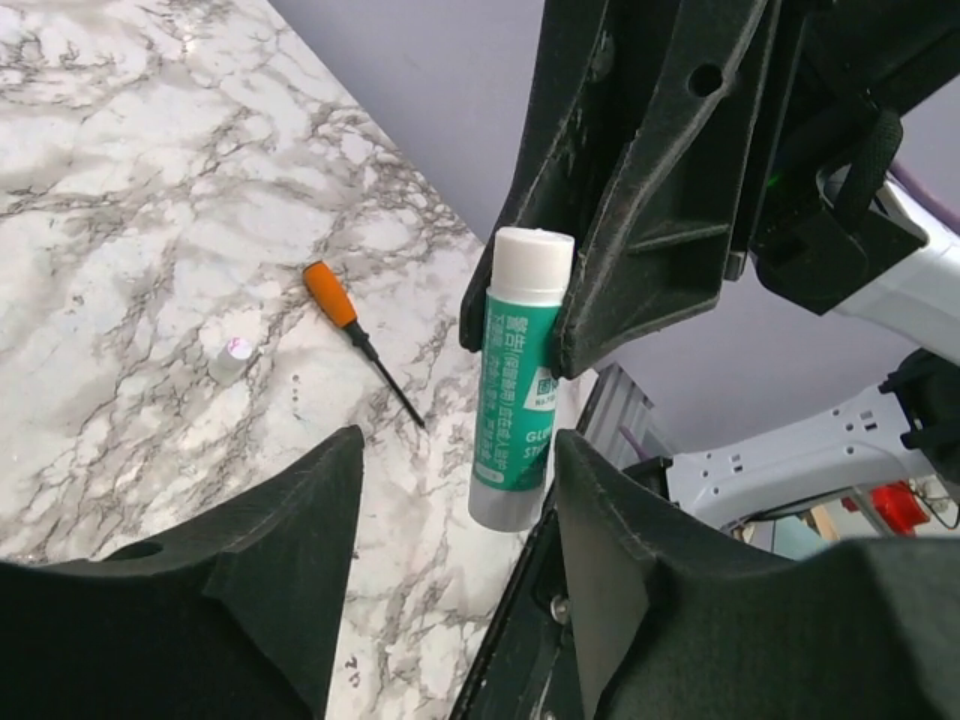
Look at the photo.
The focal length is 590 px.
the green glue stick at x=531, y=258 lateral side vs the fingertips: Right
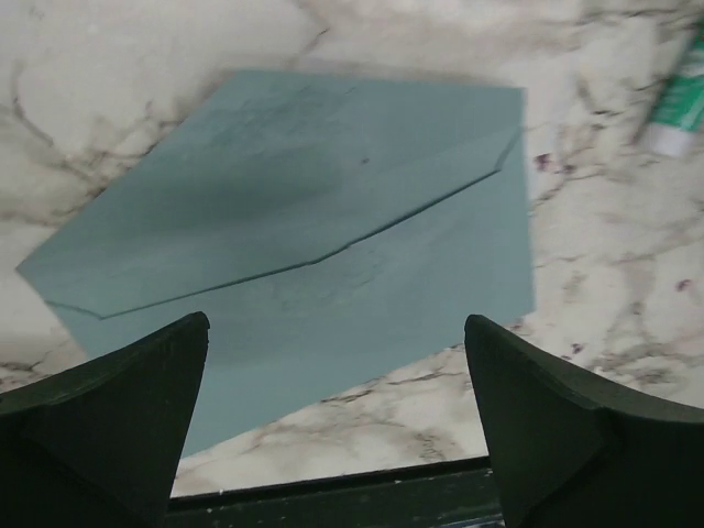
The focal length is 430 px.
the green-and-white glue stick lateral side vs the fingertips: Right
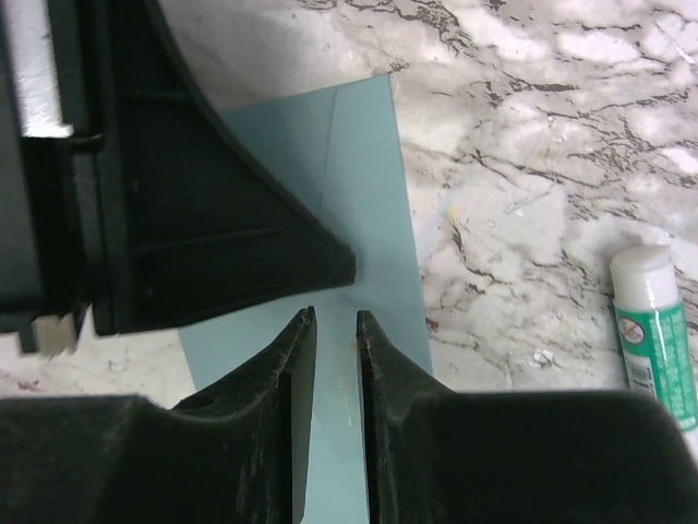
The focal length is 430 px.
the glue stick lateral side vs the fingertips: Right
